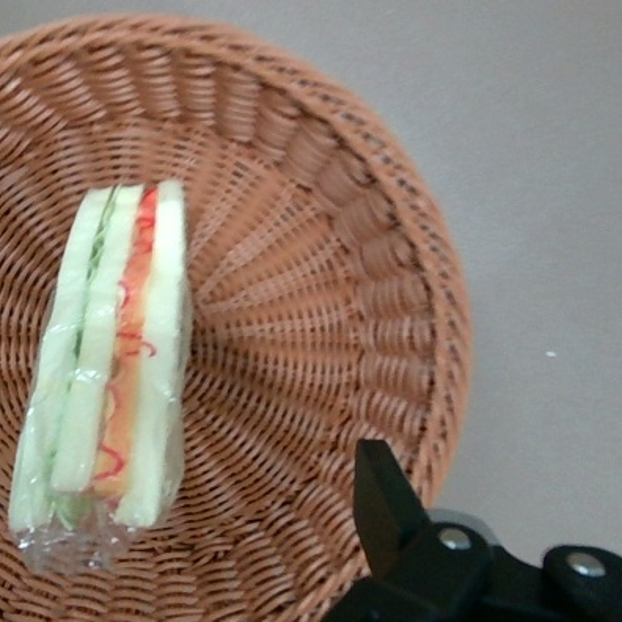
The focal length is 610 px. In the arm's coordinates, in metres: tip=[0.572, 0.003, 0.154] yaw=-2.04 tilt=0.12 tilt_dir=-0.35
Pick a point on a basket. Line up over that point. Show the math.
Basket: pixel (332, 314)
Spot straight below the gripper: (204, 345)
Error right in the picture ≈ 0.064 m
Error up in the picture ≈ 0.016 m
Picture right, in the arm's axes = (cos(yaw), sin(yaw)) = (cos(-2.04), sin(-2.04)) = (-0.452, -0.892)
Picture up, in the arm's axes = (-sin(yaw), cos(yaw)) = (0.892, -0.452)
Move = error right * picture right + error up * picture up = 0.064 * (-0.452, -0.892) + 0.016 * (0.892, -0.452) = (-0.015, -0.064) m
New position = tip + move = (0.572, 0.003) + (-0.015, -0.064) = (0.557, -0.061) m
Length of the move = sqrt((-0.015)^2 + (-0.064)^2) = 0.066 m
Lined up already (within 0.02 m)? 0.066 >= 0.02, so no
